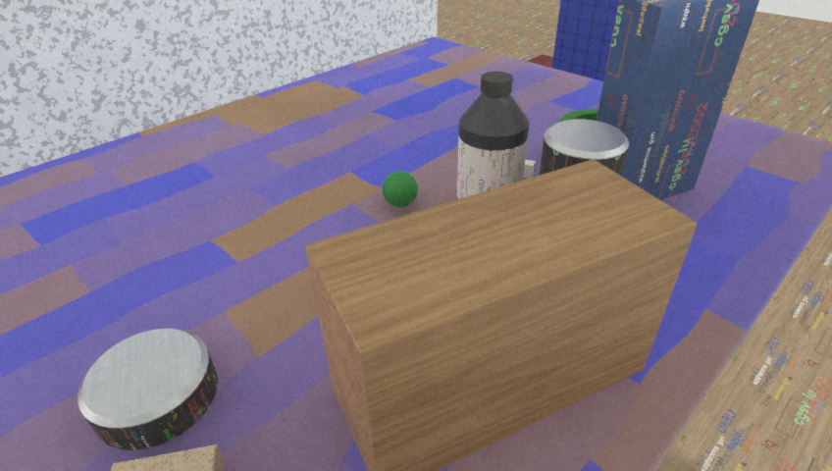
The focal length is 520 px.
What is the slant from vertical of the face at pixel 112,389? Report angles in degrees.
About 90 deg

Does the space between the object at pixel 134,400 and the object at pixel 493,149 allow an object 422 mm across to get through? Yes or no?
No

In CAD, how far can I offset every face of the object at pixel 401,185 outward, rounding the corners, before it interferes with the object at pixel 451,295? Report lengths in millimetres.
About 184 mm

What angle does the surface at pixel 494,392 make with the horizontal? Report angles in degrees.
About 90 deg

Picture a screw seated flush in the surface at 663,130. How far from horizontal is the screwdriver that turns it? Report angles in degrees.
About 0 deg

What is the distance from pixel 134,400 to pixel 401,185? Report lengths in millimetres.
About 315 mm

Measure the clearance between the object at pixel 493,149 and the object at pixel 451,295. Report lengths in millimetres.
About 120 mm

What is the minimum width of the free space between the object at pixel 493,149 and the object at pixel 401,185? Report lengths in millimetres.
About 43 mm

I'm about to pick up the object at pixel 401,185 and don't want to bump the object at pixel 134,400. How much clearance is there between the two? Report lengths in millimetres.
About 245 mm

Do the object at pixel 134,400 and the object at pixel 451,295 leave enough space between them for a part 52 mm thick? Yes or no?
Yes

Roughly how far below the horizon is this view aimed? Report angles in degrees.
About 37 deg

